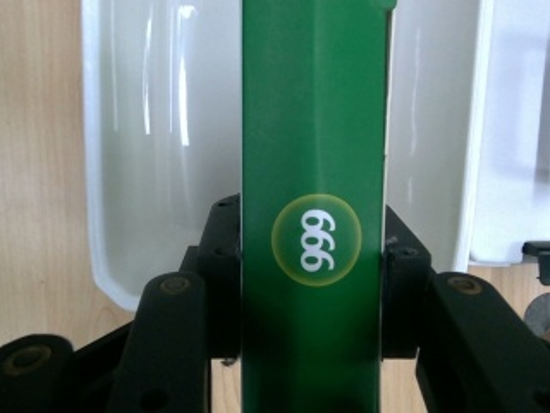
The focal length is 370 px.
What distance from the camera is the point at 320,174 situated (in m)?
0.07

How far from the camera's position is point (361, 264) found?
7.6cm

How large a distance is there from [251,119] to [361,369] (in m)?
0.06

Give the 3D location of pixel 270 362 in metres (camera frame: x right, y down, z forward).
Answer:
(-0.001, 0.033, 0.079)

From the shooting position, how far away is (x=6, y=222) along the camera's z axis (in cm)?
28.0

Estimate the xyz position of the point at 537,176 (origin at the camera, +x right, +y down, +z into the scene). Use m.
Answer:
(0.201, -0.023, 0.289)

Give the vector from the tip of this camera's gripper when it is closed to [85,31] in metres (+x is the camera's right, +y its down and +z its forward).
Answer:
(-0.085, -0.079, 0.039)

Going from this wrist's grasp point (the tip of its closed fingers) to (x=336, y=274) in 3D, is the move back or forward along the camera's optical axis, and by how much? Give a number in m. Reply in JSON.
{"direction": "back", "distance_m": 0.036}

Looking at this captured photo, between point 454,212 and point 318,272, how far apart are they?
0.14m

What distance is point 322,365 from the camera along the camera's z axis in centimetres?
7.8

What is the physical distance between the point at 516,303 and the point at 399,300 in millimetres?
324

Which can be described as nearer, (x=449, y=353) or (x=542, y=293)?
(x=449, y=353)

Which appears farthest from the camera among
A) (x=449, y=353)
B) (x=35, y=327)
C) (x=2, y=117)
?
(x=35, y=327)

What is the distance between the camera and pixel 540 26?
0.27 meters

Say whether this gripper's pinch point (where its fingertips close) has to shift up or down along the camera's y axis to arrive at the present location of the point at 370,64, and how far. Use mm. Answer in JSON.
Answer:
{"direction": "up", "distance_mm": 34}

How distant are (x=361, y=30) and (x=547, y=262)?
0.979ft

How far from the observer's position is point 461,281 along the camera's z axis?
0.08 m

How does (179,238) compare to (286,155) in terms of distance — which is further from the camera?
(179,238)

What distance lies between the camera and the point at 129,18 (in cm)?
26.1

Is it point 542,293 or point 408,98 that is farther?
point 542,293

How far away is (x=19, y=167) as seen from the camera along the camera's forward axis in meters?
0.28

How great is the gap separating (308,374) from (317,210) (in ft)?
0.11

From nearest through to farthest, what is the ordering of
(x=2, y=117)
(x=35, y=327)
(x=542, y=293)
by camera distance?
(x=2, y=117), (x=35, y=327), (x=542, y=293)

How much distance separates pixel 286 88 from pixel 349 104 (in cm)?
1.3

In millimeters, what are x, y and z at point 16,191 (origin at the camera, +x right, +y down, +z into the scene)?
(-196, -11, 278)

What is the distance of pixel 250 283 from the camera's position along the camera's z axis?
78 mm

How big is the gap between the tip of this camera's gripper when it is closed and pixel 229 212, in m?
0.02
